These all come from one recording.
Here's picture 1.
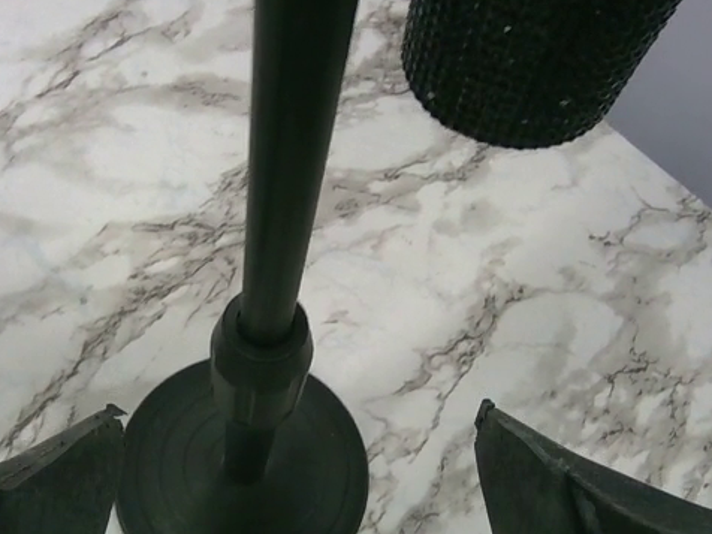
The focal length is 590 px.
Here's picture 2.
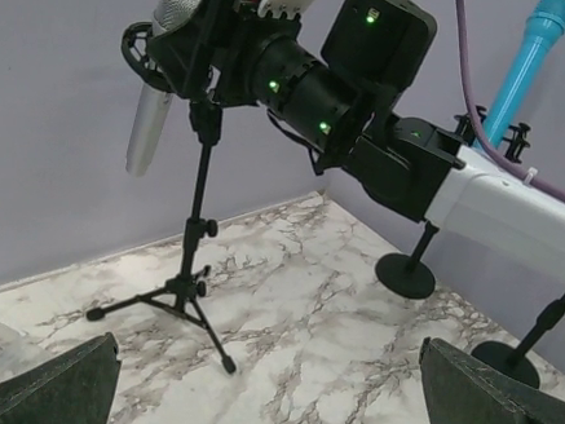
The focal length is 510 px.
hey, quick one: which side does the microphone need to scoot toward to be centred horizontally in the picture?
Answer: right
